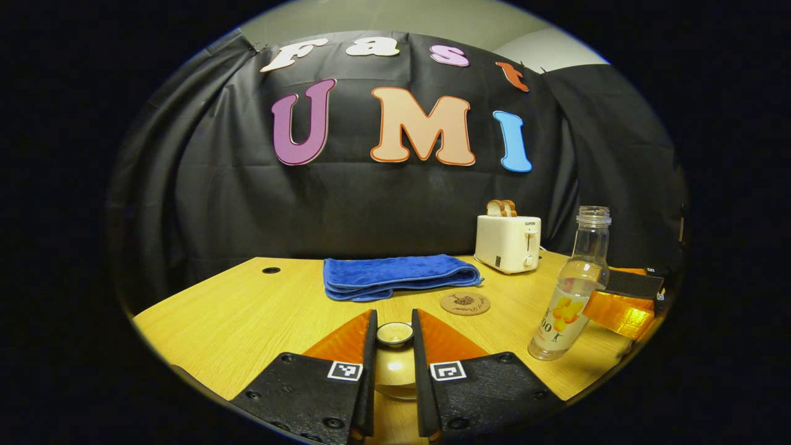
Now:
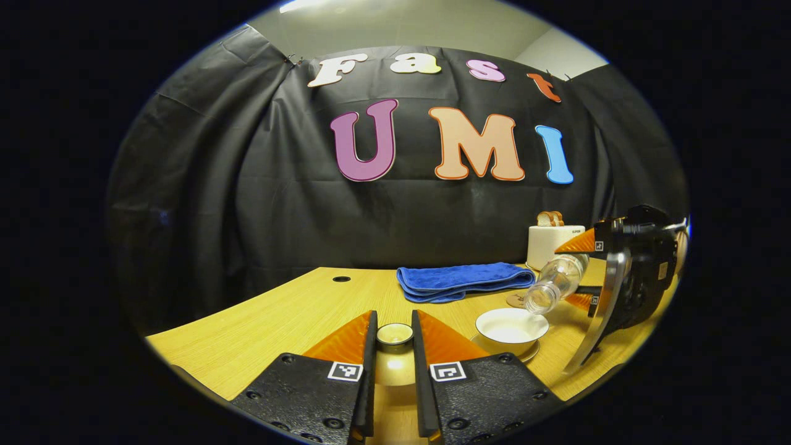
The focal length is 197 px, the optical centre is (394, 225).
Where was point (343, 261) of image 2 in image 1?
[278, 251]
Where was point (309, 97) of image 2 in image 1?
[258, 82]
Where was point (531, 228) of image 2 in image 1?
[480, 218]
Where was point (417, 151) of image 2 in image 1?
[356, 133]
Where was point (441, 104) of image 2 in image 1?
[389, 84]
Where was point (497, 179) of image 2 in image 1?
[443, 163]
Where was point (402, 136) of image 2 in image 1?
[341, 117]
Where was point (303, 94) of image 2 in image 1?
[254, 80]
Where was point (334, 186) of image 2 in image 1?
[269, 171]
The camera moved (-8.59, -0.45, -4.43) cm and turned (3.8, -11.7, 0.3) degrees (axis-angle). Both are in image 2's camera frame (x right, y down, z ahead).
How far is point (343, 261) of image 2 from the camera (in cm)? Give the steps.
Same point in image 1: (278, 251)
Lens distortion: too large to triangulate
Depth ~ 69.1 cm
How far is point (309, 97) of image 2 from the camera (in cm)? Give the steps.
Same point in image 1: (258, 82)
Lens distortion: too large to triangulate
Depth ~ 63.5 cm
